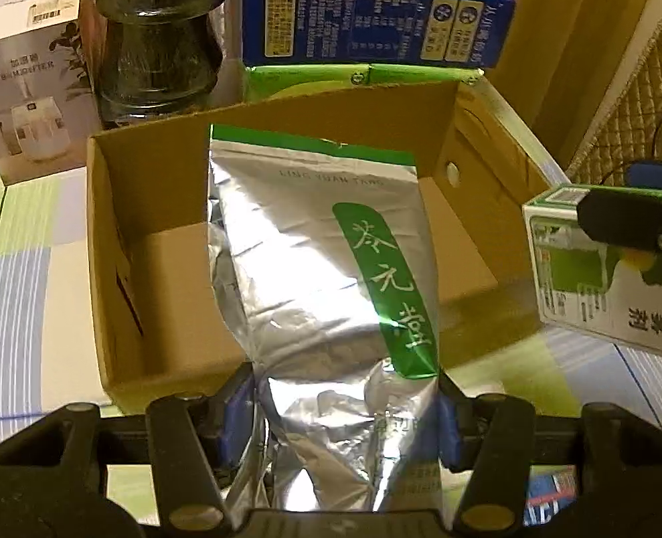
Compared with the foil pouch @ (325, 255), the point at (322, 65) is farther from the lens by 34.2 centimeters.
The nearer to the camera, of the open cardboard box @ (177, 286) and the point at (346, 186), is the point at (346, 186).
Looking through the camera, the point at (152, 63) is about 41.4 centimeters away.
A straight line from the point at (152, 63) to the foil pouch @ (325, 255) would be 37.1 centimeters long.
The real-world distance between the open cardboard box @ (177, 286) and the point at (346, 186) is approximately 30.8 centimeters.
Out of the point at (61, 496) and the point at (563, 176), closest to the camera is the point at (61, 496).
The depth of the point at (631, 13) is 76.8 centimeters.
